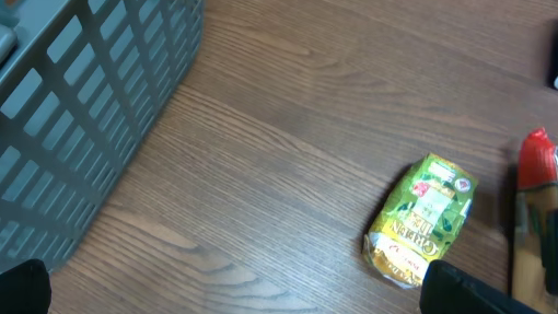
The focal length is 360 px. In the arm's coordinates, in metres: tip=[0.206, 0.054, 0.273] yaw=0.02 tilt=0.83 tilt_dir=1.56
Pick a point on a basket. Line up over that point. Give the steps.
Basket: pixel (7, 147)
Where the gripper would land: (219, 291)
Gap right in the image ≈ -0.110 m
Gap up in the image ≈ 0.064 m
Image right, in the arm's axes = (cos(yaw), sin(yaw)) = (cos(0.02), sin(0.02)) = (1.000, 0.020)
Image up, in the arm's axes = (-sin(yaw), cos(yaw)) = (-0.020, 1.000)
Move = gap right × image right + gap up × image up = -0.110 × (1.000, 0.020) + 0.064 × (-0.020, 1.000) = (-0.111, 0.062) m
Goal = tip + move = (0.206, 0.054) + (-0.111, 0.062) = (0.095, 0.116) m
Distance to move = √((-0.111)² + 0.062²) = 0.127 m
Lined up before moving (within 0.02 m)? 0.127 ≥ 0.02, so no
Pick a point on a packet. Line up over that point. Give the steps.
Packet: pixel (410, 235)
Where the gripper would land: (219, 291)
Gap right in the image ≈ 0.184 m
Gap up in the image ≈ 0.050 m
Image right, in the arm's axes = (cos(yaw), sin(yaw)) = (cos(0.02), sin(0.02)) = (1.000, 0.020)
Image up, in the arm's axes = (-sin(yaw), cos(yaw)) = (-0.020, 1.000)
Move = gap right × image right + gap up × image up = 0.184 × (1.000, 0.020) + 0.050 × (-0.020, 1.000) = (0.183, 0.054) m
Goal = tip + move = (0.206, 0.054) + (0.183, 0.054) = (0.389, 0.108) m
Distance to move = √(0.183² + 0.054²) = 0.191 m
Lined up before moving (within 0.02 m)? 0.191 ≥ 0.02, so no
